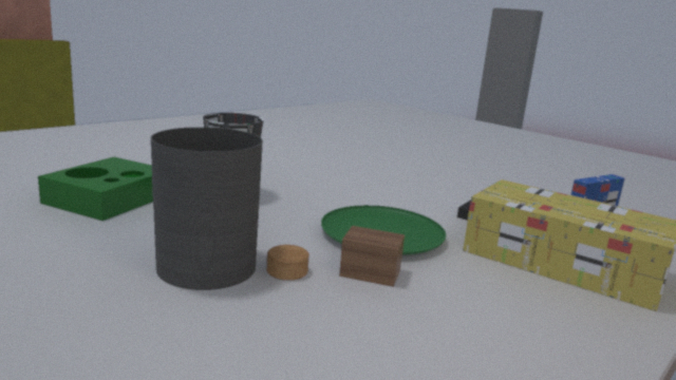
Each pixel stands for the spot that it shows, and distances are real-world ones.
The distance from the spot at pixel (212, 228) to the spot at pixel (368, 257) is 14.8 centimetres.
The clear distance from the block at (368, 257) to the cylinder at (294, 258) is 3.0 centimetres.
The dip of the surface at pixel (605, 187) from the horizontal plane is 90°.
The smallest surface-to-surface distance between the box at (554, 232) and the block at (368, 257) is 9.9 centimetres.
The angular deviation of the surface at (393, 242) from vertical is 89°.
